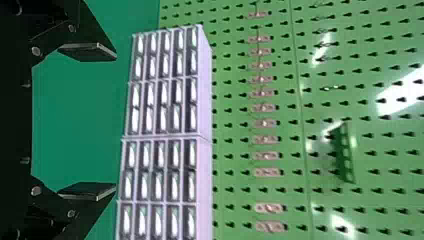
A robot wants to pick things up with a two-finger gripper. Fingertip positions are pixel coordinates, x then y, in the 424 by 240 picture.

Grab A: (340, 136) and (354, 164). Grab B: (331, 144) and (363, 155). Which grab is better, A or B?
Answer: B

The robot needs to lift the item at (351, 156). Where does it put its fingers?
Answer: [[334, 151], [360, 153]]

